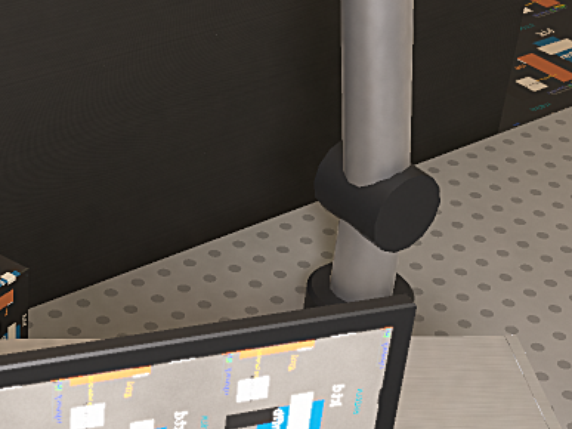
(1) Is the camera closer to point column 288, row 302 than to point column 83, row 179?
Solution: yes
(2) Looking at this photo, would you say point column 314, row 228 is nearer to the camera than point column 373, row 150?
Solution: no
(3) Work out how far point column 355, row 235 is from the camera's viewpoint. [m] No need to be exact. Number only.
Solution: 1.2
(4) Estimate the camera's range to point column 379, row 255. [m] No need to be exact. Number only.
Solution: 1.2
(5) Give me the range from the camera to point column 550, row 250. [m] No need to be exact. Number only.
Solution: 1.4
